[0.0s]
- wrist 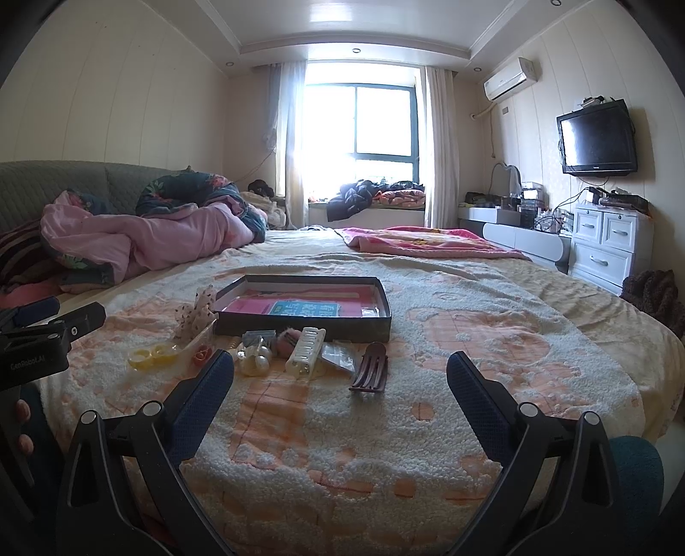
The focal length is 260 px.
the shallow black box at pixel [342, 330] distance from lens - 14.1 inches
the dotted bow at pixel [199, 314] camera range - 12.7 inches
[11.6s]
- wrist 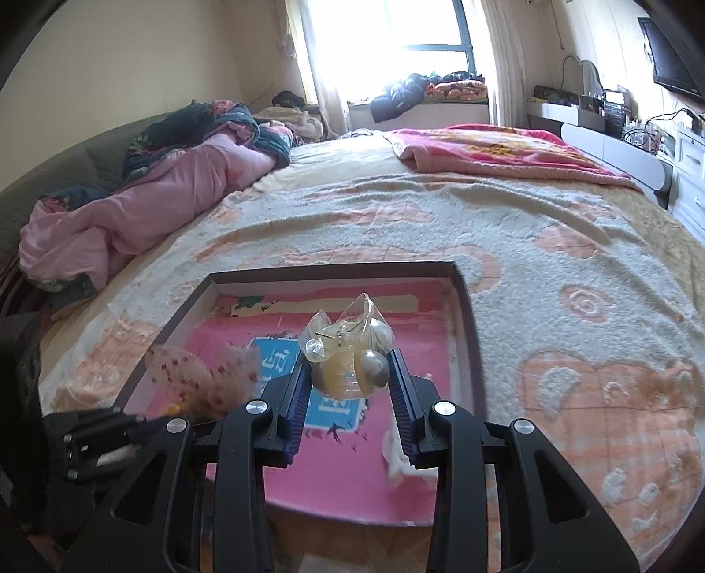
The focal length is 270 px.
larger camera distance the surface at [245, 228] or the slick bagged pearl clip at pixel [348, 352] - the surface at [245, 228]
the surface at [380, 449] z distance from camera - 6.3 inches
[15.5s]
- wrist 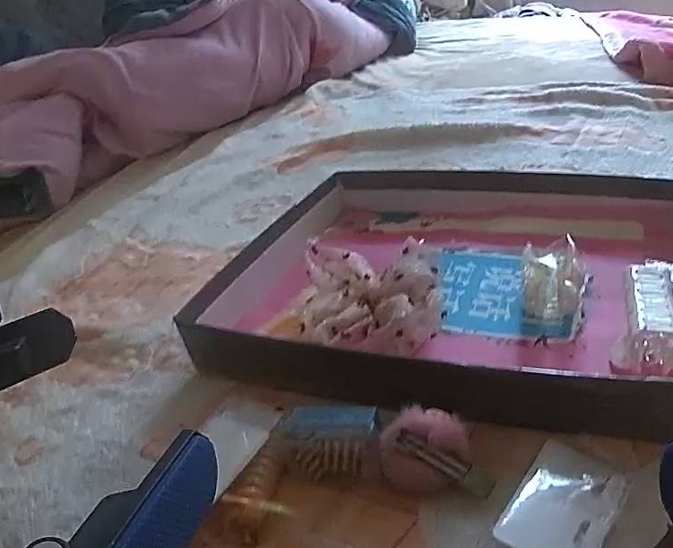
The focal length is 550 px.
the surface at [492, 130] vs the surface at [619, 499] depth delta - 16.2 inches
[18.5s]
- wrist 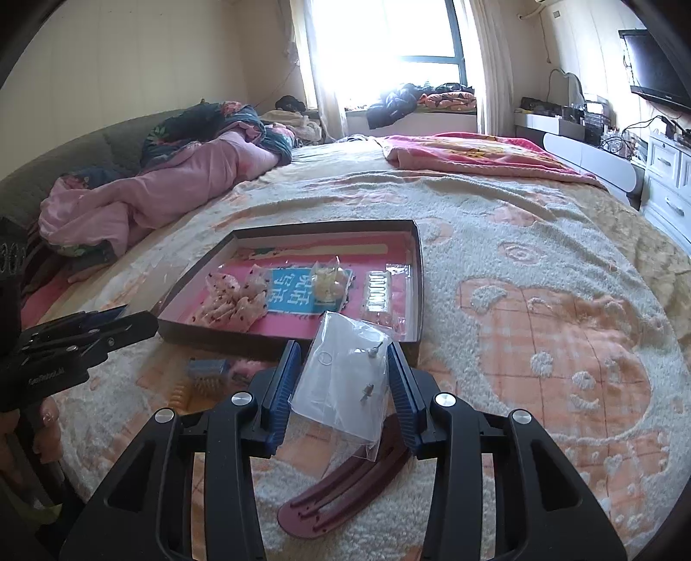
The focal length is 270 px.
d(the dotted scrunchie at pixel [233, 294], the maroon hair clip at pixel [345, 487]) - 9.0 inches
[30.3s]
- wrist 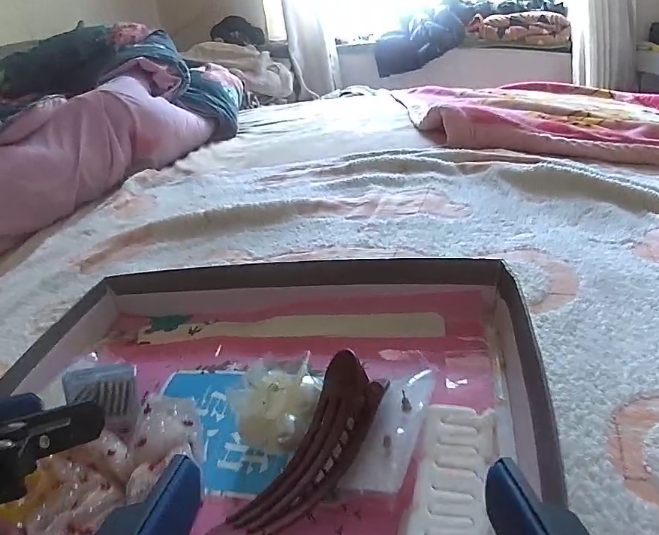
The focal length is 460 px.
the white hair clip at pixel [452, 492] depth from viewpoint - 5.2 inches
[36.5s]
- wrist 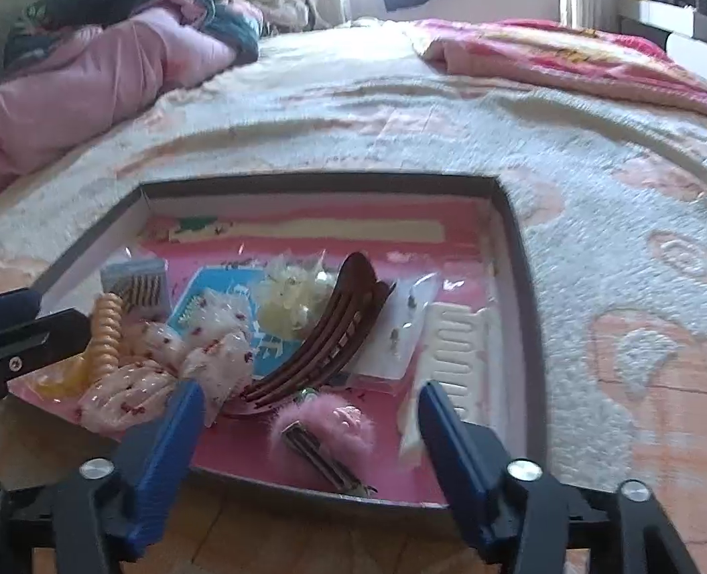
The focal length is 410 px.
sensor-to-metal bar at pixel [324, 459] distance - 5.4 inches
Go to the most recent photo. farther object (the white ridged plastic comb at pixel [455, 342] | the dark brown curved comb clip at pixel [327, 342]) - the dark brown curved comb clip
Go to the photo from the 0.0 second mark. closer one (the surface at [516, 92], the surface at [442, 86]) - the surface at [516, 92]
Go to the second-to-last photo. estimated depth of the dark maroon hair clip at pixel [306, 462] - 6.9 inches
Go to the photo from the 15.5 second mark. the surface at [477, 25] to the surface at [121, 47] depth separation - 27.4 inches
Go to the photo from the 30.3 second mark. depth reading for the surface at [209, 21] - 98.9 inches
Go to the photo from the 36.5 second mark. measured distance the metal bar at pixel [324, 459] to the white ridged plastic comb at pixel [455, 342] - 2.6 inches
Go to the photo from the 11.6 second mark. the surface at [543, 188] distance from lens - 17.9 inches
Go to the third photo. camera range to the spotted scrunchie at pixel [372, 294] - 12.3 inches
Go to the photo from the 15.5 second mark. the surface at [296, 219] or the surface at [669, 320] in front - the surface at [669, 320]
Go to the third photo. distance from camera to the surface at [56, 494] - 10.1 inches
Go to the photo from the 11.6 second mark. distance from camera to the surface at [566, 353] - 6.9 inches
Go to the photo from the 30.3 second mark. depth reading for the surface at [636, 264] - 12.6 inches
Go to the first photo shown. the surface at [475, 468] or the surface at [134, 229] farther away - the surface at [134, 229]
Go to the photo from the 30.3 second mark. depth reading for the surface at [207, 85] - 46.1 inches
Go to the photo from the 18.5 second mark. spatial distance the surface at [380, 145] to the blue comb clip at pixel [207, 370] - 53.3 inches
